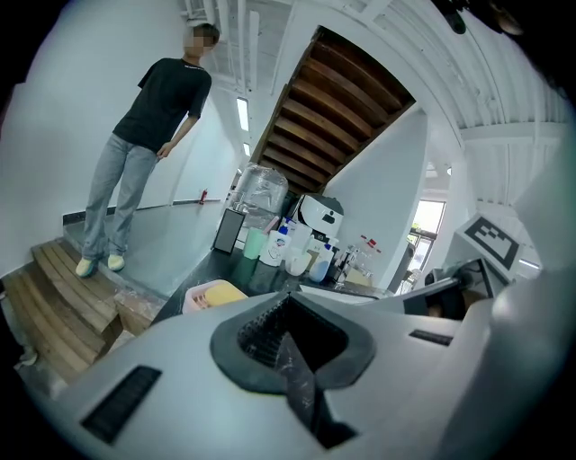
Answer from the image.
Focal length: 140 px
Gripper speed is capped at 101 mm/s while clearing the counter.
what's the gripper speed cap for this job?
101 mm/s
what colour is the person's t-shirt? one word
Black
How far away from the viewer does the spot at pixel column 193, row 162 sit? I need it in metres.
2.2 metres
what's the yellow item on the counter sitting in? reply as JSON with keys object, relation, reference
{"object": "yellow item", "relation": "in", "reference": "pink container"}
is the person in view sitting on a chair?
No, the person is standing.
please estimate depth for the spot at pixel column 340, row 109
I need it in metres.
1.2 metres
